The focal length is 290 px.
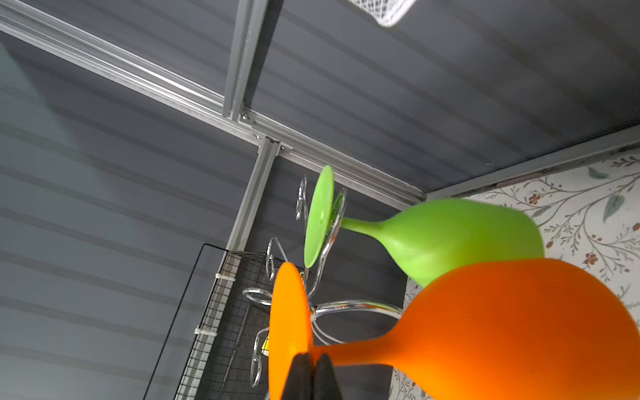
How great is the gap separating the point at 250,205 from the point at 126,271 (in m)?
0.23

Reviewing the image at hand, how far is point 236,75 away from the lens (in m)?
0.45

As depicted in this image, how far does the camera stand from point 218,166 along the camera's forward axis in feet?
1.90

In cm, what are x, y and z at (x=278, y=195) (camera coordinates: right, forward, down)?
(-8.9, 61.2, -0.8)

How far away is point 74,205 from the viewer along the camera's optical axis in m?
0.48

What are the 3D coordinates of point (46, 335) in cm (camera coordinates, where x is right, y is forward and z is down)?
(-41.7, 43.4, 19.4)

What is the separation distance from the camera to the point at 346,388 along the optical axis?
0.59m

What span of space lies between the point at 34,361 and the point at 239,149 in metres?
0.45

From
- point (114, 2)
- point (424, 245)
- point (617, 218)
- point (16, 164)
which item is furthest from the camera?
point (16, 164)

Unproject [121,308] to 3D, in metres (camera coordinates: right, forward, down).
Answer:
(-0.329, 0.476, 0.168)

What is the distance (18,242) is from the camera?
44.1 centimetres

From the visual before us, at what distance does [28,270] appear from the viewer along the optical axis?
43.9 cm

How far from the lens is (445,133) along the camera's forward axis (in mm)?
492

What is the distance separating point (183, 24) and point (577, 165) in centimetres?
58.3

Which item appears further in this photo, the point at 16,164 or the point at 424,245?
the point at 16,164

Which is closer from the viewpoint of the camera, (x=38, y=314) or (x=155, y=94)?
(x=38, y=314)

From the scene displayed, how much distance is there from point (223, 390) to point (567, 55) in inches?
25.62

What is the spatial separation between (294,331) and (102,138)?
0.57 m

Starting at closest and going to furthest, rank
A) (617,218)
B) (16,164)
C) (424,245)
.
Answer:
1. (424,245)
2. (617,218)
3. (16,164)

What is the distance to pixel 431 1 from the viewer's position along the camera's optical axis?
30.6 cm

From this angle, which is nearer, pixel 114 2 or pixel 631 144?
pixel 631 144

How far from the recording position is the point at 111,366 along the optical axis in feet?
1.50

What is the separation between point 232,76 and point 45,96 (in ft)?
1.10
